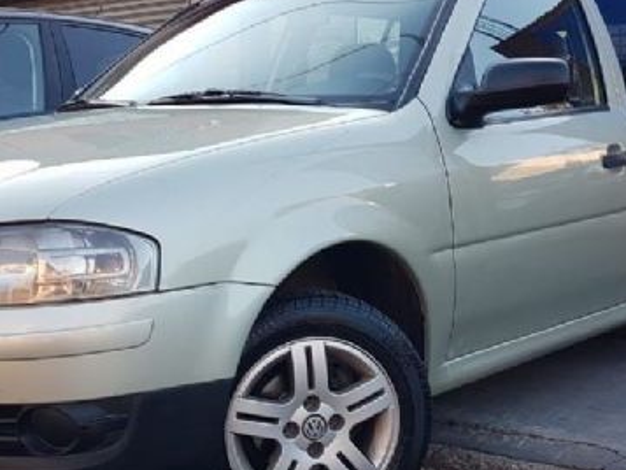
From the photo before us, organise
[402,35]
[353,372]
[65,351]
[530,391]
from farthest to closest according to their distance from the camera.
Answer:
[530,391]
[402,35]
[353,372]
[65,351]

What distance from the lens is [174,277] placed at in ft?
9.16

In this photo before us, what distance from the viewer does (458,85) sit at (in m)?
3.77

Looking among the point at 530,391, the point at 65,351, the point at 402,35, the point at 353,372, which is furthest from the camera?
the point at 530,391

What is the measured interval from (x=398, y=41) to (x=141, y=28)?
127 inches

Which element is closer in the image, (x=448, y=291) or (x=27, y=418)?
(x=27, y=418)

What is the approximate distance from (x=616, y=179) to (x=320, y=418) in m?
1.78

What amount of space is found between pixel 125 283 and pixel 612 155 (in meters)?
2.25

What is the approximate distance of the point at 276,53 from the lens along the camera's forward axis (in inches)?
161

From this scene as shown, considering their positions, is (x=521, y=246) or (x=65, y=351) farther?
(x=521, y=246)

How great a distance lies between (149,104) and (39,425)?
159cm

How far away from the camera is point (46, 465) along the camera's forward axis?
276 cm

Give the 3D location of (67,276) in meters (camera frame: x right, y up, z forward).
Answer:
(-0.59, -0.10, 2.74)

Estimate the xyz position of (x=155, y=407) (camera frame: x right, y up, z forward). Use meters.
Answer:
(-0.38, -0.42, 2.78)

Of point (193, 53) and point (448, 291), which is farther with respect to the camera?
point (193, 53)

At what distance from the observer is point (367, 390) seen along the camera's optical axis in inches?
127

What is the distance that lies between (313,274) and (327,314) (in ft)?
1.06

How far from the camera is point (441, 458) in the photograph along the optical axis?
3921mm

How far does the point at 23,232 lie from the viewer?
276 centimetres

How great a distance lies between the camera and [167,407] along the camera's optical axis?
2.79 metres

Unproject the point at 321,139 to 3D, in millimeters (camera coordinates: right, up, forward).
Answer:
(24, 270, 3296)

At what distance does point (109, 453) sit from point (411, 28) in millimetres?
1822

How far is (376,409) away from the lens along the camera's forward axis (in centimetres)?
324
